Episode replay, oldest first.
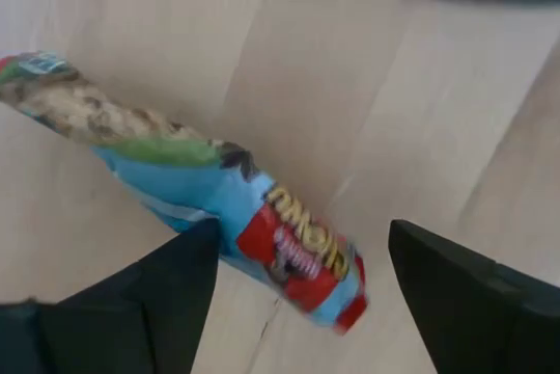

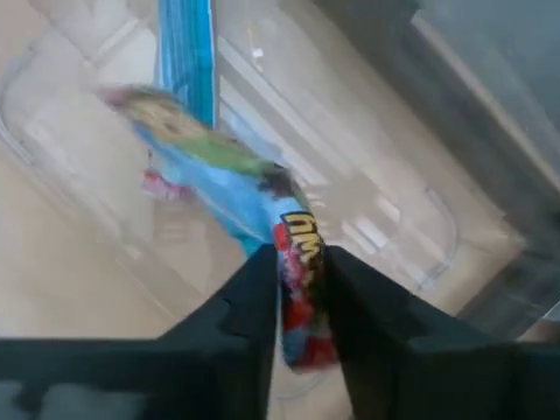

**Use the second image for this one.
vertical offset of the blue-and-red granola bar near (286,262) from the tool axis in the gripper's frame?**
For the arm to point straight at the blue-and-red granola bar near (286,262), its up/down shift in the gripper's own frame is 8 mm up.

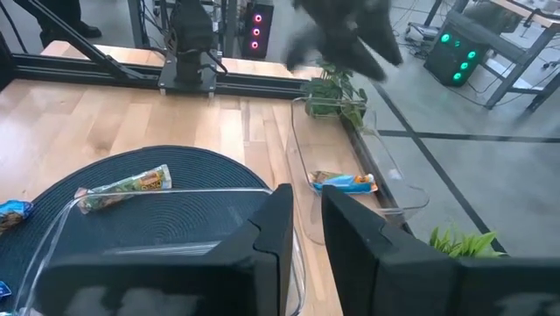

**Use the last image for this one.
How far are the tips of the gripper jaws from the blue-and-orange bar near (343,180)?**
Measured at the fingertips, my distance to the blue-and-orange bar near (343,180) is 413 mm.

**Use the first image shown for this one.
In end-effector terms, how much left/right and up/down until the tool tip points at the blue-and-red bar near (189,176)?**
To line the gripper up with the blue-and-red bar near (189,176), it should move 34 mm left and 25 mm up.

